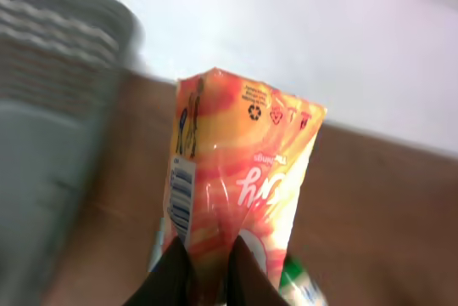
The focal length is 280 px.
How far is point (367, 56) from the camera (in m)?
0.59
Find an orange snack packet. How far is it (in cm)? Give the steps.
Position in the image: (246, 127)
Endpoints: (200, 288), (257, 81)
Size in the image = √((257 − 200)² + (288 − 81)²) = 215 px
Real size ≈ 6.2 cm
Depth = focal length × real size / size in the image = 280 × 6.2 / 215 = 8.1 cm
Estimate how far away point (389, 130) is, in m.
0.77
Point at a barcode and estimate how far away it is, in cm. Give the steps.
Position in the image: (181, 174)
Endpoints: (179, 237), (183, 159)
Size in the image = √((183 − 179)² + (237 − 159)²) = 78 px
Real size ≈ 2.4 cm
Depth = focal length × real size / size in the image = 280 × 2.4 / 78 = 8.6 cm
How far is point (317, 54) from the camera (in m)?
0.59
